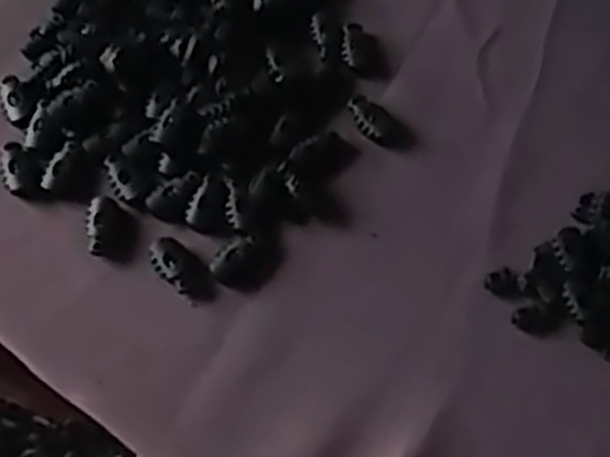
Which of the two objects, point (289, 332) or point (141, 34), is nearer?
point (289, 332)

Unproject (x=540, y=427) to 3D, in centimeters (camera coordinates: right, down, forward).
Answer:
(10.7, 9.1, 40.2)

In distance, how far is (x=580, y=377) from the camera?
1.336ft

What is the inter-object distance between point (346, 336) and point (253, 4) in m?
0.184

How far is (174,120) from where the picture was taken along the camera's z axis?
453 mm

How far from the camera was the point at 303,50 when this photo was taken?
472 mm

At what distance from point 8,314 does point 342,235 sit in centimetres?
16.0

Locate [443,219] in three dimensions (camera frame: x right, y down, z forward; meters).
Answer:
(0.069, -0.004, 0.442)

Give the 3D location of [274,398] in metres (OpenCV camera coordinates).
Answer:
(-0.014, 0.077, 0.413)

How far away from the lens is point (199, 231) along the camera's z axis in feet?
1.451

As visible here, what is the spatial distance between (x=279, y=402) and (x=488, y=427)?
0.096m

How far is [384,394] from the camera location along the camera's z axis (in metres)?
0.412

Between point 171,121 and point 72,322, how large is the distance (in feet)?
0.356

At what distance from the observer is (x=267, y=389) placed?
1.359ft

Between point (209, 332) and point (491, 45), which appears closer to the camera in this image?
point (209, 332)

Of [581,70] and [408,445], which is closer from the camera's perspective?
[408,445]

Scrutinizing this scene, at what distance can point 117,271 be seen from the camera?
0.440 metres

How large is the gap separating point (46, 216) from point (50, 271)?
0.095 feet

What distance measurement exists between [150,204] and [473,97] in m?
0.175

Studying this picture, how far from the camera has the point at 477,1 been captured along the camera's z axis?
491 mm

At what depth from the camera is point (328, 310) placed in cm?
42.9
